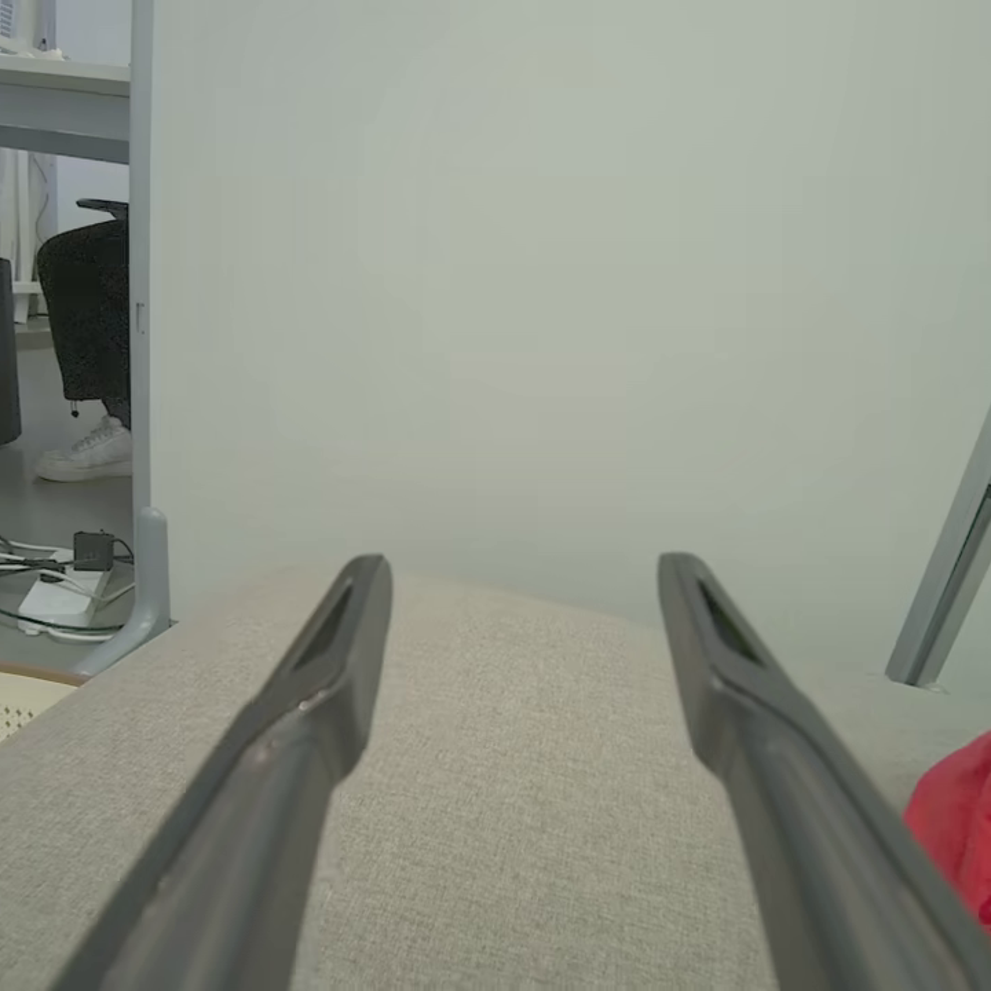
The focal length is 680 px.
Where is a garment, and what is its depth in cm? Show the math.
Position in the image: (81, 256)
Edge pixels: (81, 227), (86, 399)
Size in pixels = √((86 − 81)² + (399 − 227)²) = 172 px
True size ≈ 36.1 cm
Depth = focal length × true size ÷ size in pixels = 680 × 36.1 ÷ 172 = 142.7 cm
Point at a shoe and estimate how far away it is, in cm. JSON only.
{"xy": [101, 456], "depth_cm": 160.0}
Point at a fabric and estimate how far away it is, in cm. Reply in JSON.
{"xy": [534, 865], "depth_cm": 27.8}
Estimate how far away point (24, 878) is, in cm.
24.0
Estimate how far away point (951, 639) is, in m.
0.770
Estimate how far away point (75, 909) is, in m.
0.231
